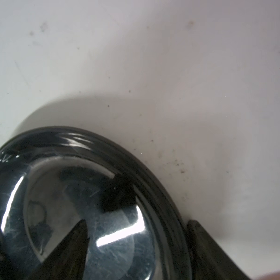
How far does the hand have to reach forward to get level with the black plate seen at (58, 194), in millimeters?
16 mm
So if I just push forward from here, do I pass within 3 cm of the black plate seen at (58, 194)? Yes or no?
no
